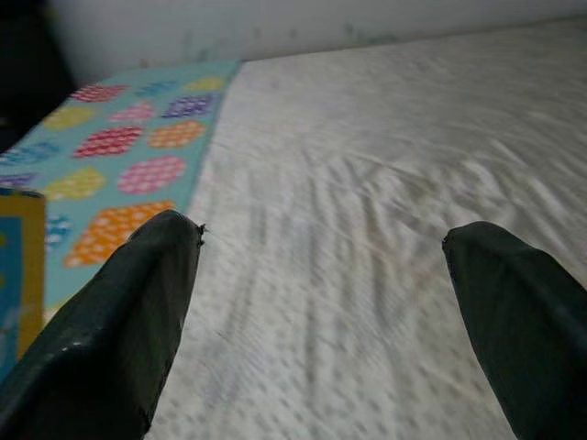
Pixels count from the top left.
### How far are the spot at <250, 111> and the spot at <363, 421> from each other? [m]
approx. 0.722 metres

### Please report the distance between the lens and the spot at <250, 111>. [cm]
approx. 87.6 centimetres

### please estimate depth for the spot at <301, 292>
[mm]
approx. 417 millimetres

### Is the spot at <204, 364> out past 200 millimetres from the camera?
yes

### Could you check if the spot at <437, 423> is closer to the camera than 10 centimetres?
no

